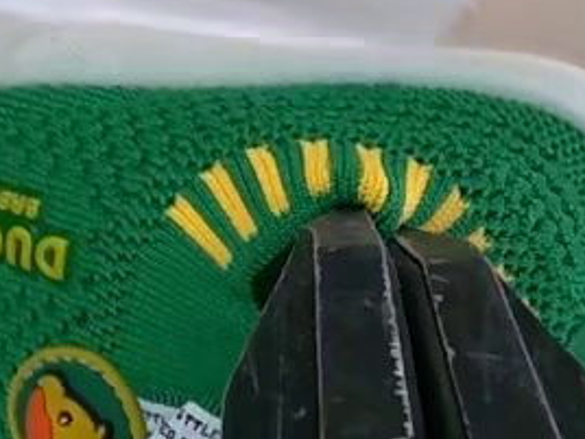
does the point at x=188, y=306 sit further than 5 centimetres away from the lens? Yes
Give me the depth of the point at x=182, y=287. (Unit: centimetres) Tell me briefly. Somewhere near 11.4 centimetres.
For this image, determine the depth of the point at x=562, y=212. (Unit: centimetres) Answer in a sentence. The camera is 11.2 centimetres from the point at x=562, y=212.
